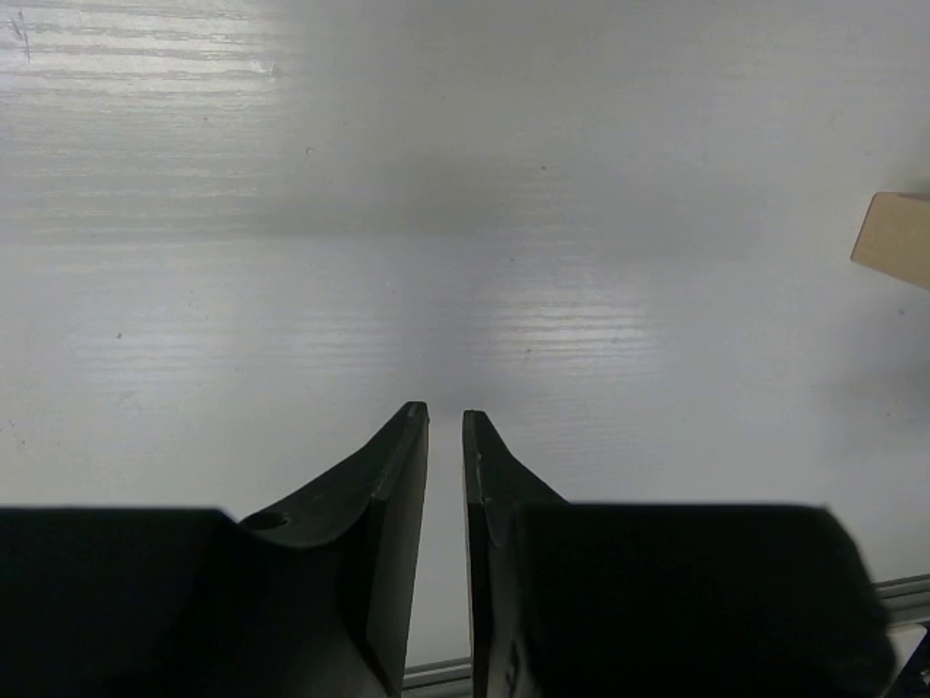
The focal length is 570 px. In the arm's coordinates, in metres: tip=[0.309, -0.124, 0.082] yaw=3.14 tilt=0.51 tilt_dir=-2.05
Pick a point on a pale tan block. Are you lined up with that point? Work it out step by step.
Pale tan block: at (894, 239)
Going straight down, the gripper lands at: (403, 320)
Gap right in the image ≈ 0.197 m
Gap up in the image ≈ 0.024 m
Image right, in the arm's axes = (cos(yaw), sin(yaw)) = (cos(3.14), sin(3.14)) = (-1.000, 0.002)
Image up, in the arm's axes = (-sin(yaw), cos(yaw)) = (-0.002, -1.000)
Move = gap right × image right + gap up × image up = 0.197 × (-1.000, 0.002) + 0.024 × (-0.002, -1.000) = (-0.197, -0.024) m
Target = tip + move = (0.309, -0.124) + (-0.197, -0.024) = (0.112, -0.148) m
Distance to move = √((-0.197)² + (-0.024)²) = 0.198 m
Lined up (within 0.02 m)? 0.198 ≥ 0.02, so no
